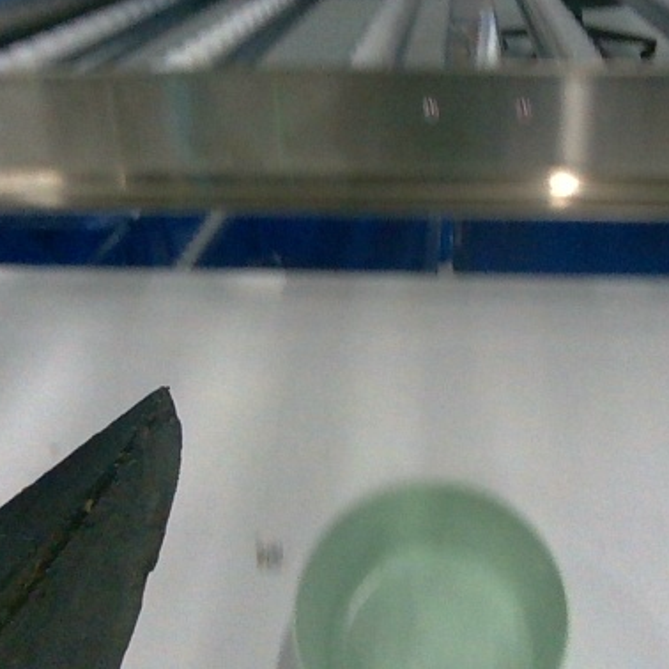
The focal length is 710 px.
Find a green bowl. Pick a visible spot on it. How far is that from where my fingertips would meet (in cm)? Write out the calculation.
Where the fingertips would meet: pixel (472, 419), depth: about 10.1 cm
Green bowl: pixel (430, 583), depth: about 35.3 cm
Ahead = object depth - fingertip depth = 35.3 - 10.1 = 25.2 cm
Right of the fingertips: about 0.2 cm
Down from the fingertips: about 14.0 cm
Distance = sqrt(ahead^2 + right^2 + down^2) = sqrt(25.2^2 + 0.2^2 + 14.0^2) = 28.8 cm
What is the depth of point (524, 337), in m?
0.50
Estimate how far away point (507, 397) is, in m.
0.46
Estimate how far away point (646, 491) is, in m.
0.40
